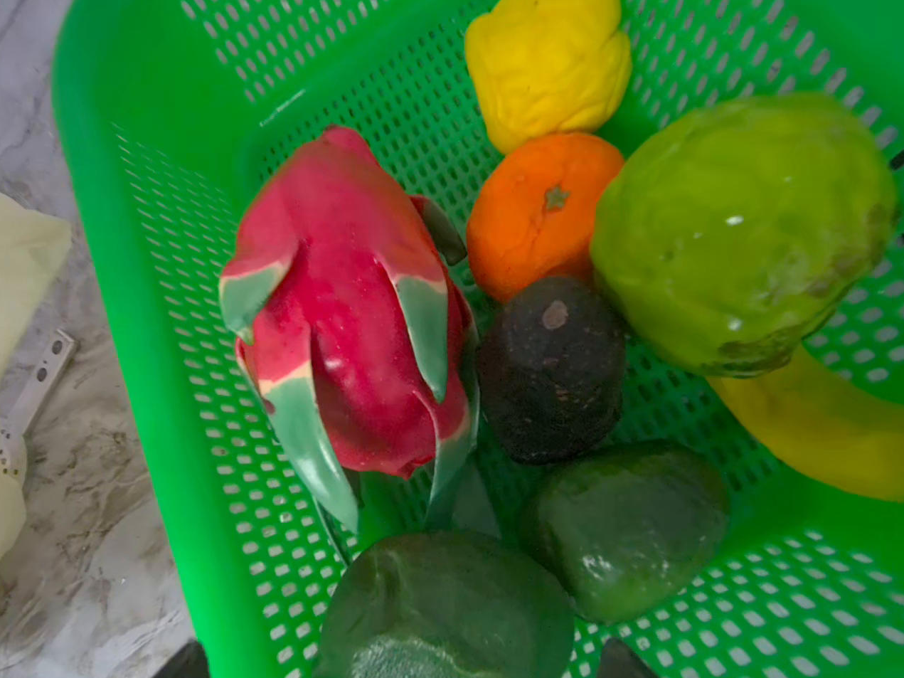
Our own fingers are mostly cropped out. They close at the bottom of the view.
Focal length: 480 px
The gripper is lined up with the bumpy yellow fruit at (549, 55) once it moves 60mm to the right and 114mm up.
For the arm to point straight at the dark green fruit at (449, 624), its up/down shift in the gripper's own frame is 29mm down.
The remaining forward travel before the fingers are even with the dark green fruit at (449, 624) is 33mm.
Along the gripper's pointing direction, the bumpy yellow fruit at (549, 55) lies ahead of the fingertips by 160mm.
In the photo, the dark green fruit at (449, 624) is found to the right of the gripper.
